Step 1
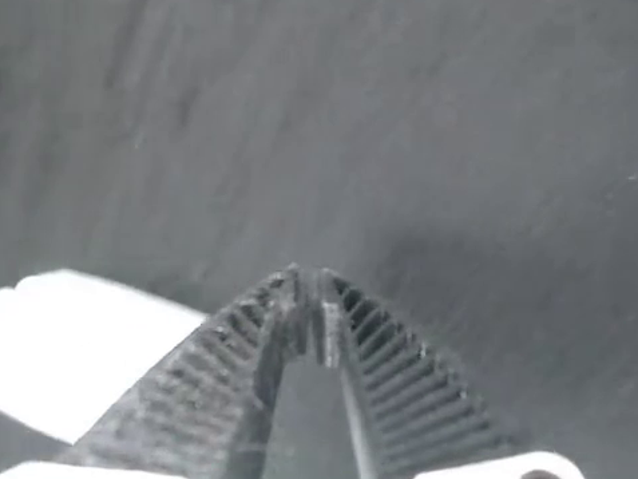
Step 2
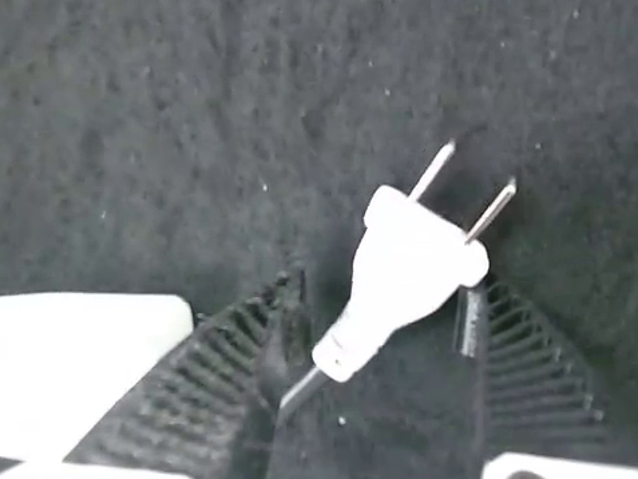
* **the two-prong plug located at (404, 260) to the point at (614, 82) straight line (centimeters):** 4.9
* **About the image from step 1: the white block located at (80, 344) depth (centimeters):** 15.0
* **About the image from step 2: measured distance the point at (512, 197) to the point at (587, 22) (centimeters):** 3.3
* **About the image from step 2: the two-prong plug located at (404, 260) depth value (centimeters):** 11.0
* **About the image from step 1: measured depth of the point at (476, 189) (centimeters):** 14.2
